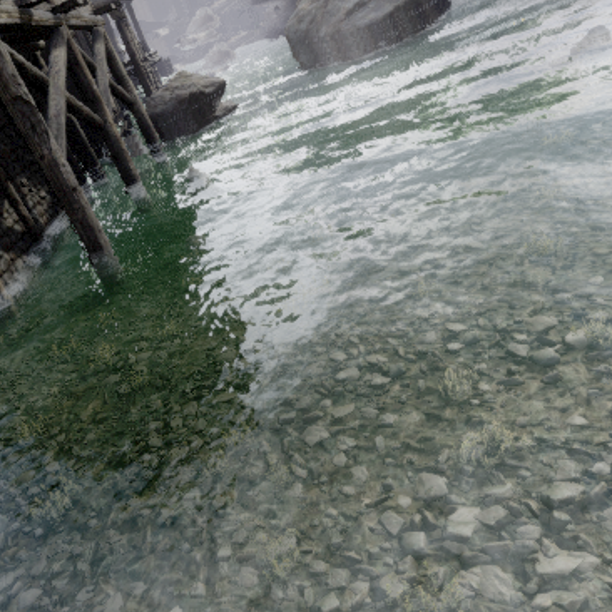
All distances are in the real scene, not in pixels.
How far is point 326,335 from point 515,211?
132 inches

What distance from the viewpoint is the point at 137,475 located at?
16.1 ft

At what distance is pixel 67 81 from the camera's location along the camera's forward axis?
2086 cm

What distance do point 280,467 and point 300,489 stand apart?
26cm

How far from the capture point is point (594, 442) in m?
4.17

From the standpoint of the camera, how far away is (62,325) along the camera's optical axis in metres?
8.66

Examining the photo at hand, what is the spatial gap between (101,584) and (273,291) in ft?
15.5

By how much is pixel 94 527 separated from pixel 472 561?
10.3 ft

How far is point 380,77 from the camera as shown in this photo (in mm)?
18797

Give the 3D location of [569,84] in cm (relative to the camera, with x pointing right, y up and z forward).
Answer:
(491, 413, 1182)

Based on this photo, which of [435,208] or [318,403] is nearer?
[318,403]

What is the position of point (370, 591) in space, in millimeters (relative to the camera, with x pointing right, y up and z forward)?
(419, -1895, 3444)

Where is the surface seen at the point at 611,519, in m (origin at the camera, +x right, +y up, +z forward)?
(1.90, -1.37, 3.58)

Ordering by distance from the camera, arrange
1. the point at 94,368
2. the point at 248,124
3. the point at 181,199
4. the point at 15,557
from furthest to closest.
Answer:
the point at 248,124 > the point at 181,199 > the point at 94,368 > the point at 15,557

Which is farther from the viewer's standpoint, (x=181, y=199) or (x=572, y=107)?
(x=181, y=199)

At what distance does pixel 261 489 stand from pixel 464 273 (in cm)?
377

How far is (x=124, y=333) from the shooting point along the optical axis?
25.6 ft

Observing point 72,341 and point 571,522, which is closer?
point 571,522

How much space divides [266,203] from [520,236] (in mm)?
5718

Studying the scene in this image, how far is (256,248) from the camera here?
947 cm

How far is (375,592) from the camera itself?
11.2 feet

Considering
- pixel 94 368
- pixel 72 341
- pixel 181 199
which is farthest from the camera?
pixel 181 199

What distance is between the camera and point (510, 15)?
18676 millimetres
